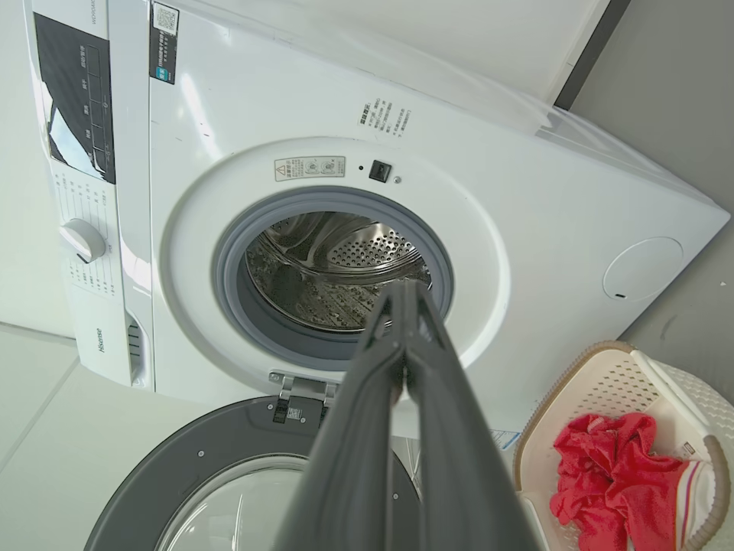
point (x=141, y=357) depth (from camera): 64 cm
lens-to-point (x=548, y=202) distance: 44 cm
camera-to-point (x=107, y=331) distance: 61 cm
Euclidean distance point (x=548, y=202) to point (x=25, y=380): 154 cm
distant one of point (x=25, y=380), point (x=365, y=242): point (x=25, y=380)
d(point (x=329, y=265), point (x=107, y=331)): 50 cm
